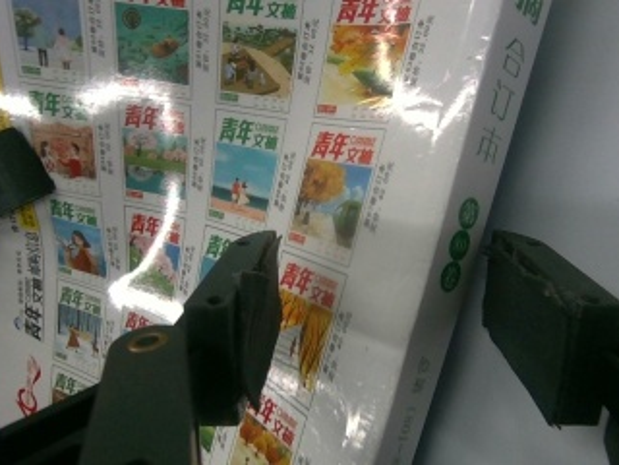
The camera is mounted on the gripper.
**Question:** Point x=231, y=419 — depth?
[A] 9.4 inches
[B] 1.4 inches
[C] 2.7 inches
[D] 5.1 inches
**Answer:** [C] 2.7 inches

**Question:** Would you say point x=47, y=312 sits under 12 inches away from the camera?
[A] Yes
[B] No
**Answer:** [A] Yes

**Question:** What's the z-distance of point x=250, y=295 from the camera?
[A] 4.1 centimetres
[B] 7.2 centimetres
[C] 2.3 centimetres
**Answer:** [B] 7.2 centimetres

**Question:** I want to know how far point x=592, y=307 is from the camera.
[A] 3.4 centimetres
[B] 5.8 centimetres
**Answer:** [B] 5.8 centimetres

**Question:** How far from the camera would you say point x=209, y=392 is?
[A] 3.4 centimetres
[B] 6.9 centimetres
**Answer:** [B] 6.9 centimetres

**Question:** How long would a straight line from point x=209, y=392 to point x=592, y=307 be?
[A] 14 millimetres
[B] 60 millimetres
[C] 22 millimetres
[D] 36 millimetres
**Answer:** [B] 60 millimetres

